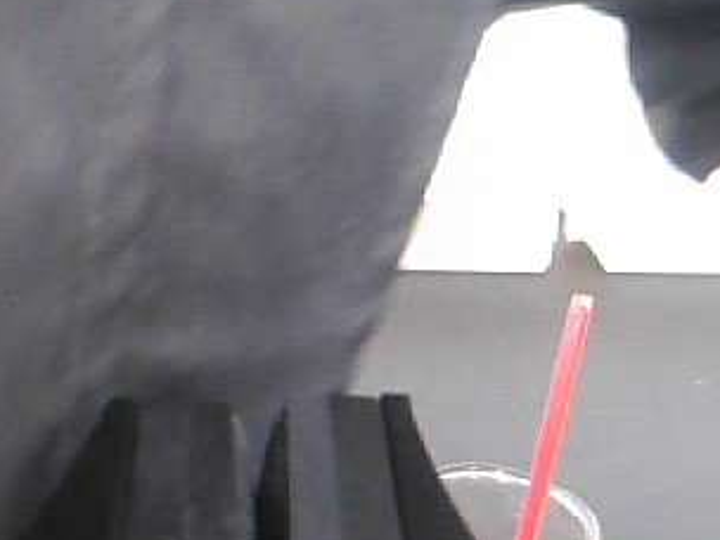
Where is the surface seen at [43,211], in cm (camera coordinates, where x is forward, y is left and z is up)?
(10.0, 2.8, 0.5)

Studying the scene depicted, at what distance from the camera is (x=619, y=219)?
696 millimetres

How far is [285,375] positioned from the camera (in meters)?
0.12

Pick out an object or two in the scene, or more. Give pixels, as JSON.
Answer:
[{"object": "red spoon", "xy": [557, 427]}]

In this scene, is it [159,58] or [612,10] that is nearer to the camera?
[159,58]

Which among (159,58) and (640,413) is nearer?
(159,58)

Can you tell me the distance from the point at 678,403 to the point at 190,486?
488 mm

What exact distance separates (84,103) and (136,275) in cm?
1.9

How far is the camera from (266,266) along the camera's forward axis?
0.382ft

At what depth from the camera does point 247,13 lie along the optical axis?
10.5 cm

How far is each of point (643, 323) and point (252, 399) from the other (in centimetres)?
54.2

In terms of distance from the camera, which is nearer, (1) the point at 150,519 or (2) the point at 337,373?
(1) the point at 150,519

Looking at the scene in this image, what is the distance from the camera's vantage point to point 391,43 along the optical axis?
114 mm

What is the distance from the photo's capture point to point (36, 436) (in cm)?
10.8

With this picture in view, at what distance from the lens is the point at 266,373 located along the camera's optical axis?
12.0 cm

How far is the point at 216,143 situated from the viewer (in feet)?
0.35

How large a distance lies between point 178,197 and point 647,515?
0.40 m

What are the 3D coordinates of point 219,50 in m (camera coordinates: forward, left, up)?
(0.105, 0.013, 0.020)
